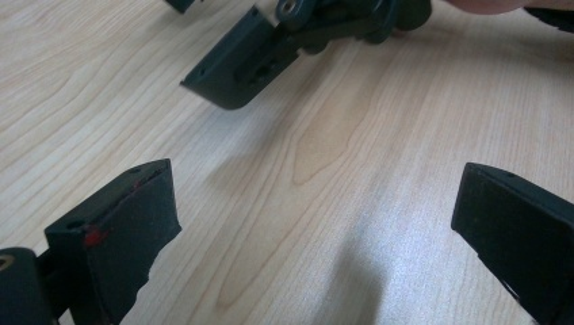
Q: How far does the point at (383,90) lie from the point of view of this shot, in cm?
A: 17.3
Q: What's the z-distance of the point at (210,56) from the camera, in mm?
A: 106
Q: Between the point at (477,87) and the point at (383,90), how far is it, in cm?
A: 6.3
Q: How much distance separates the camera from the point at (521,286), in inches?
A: 2.8
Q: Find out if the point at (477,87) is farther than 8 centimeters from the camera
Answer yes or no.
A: Yes.
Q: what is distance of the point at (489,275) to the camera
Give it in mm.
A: 125
